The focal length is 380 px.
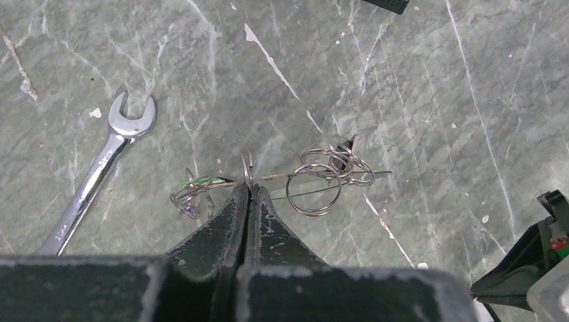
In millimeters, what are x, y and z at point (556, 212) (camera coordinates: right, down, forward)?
(182, 34, 258)

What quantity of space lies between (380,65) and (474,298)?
232mm

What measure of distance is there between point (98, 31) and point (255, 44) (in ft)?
0.55

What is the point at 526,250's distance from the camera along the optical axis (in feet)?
0.96

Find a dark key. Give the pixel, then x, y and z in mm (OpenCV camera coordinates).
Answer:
(345,148), at (60, -12, 374)

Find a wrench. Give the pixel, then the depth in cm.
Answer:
(99, 176), 36.1 cm

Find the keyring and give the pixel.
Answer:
[294,176]

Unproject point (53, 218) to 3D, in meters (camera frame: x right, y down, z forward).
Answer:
(-0.226, 0.056, 0.357)

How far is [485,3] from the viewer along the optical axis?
0.40 metres

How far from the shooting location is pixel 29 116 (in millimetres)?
370

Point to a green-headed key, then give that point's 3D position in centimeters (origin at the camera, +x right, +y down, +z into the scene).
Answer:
[196,184], at (-8.6, 2.3, 36.3)

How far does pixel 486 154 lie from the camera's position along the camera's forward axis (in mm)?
378

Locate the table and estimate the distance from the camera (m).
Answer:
(466, 68), 0.390 m

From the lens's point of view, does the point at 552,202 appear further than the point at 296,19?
No

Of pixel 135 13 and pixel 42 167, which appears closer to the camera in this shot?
pixel 42 167

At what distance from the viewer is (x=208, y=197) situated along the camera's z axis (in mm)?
361

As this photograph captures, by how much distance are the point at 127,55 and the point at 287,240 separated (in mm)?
359

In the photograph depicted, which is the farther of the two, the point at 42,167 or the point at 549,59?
the point at 549,59

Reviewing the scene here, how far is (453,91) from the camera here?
0.39 m

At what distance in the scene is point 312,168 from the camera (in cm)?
37.1

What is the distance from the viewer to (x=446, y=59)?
1.282 ft
